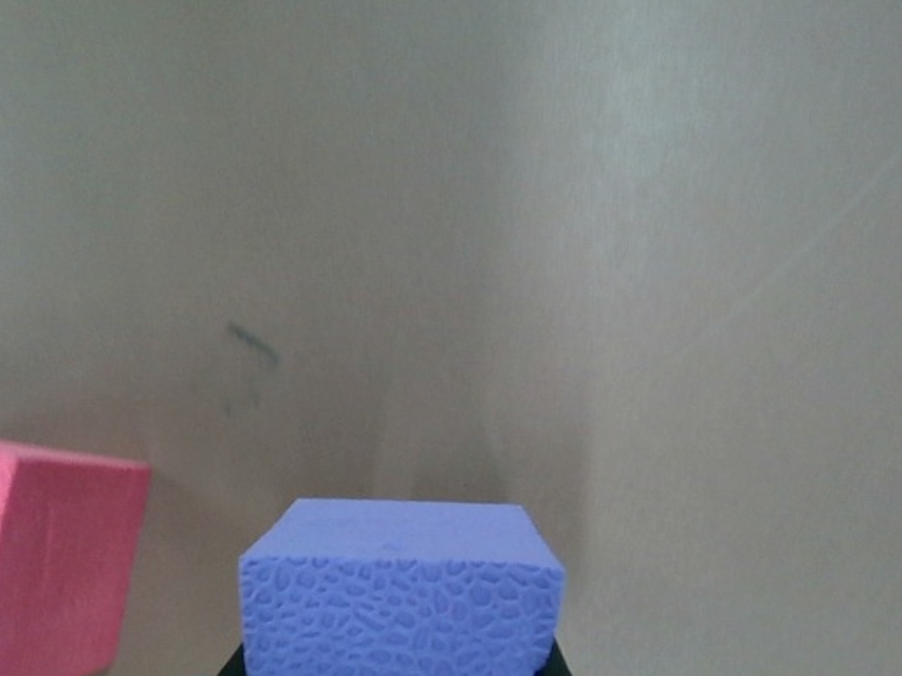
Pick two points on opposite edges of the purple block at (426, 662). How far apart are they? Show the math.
Physical span ≈ 5.5 cm
Edge pixels: (246, 662), (542, 662)
Apparent span = 542 − 246 = 296 px
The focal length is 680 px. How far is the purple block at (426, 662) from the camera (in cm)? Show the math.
Distance = focal length × physical span / apparent span = 680 × 5.5 / 296 = 12.6 cm
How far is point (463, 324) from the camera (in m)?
0.206
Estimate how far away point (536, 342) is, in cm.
20.4
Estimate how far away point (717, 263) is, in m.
0.205
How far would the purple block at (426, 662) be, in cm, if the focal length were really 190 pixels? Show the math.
Distance = focal length × physical span / apparent span = 190 × 5.5 / 296 = 3.5 cm
